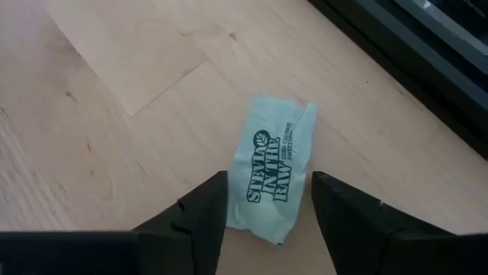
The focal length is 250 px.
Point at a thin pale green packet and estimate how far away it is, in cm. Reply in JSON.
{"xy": [267, 173], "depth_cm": 10.2}
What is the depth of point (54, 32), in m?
0.12
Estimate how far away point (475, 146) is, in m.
0.10
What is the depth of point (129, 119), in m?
0.11
